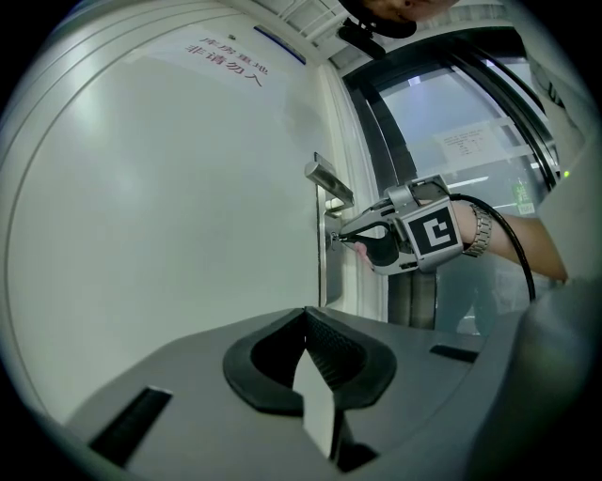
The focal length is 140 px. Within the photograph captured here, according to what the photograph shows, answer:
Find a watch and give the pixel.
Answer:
(480, 230)

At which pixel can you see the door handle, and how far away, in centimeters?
(329, 181), 18.7 centimeters

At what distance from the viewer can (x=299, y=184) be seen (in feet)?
0.796

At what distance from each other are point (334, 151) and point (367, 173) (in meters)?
0.119

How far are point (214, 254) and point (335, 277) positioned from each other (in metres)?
0.214

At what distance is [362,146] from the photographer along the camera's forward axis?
410 millimetres

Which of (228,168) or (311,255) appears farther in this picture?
(311,255)

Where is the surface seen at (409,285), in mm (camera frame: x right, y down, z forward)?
(439, 185, 478)

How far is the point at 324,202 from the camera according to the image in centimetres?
26.7

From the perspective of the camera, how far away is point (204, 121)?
0.128 metres

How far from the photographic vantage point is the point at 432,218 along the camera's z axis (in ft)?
0.366

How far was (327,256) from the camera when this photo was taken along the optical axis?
0.260 metres

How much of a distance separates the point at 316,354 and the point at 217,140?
24.7cm

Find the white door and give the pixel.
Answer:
(170, 189)

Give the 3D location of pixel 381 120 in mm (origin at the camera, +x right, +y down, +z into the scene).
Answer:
(489, -727, 644)

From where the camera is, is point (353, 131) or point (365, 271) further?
point (353, 131)

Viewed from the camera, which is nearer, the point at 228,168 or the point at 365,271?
the point at 228,168

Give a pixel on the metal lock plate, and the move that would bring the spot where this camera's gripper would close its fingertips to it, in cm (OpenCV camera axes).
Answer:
[322, 268], offset (3.0, -0.1, 14.2)

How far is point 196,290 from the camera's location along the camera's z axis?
113 millimetres

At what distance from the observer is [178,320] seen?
9.5cm

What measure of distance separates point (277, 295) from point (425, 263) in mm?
187
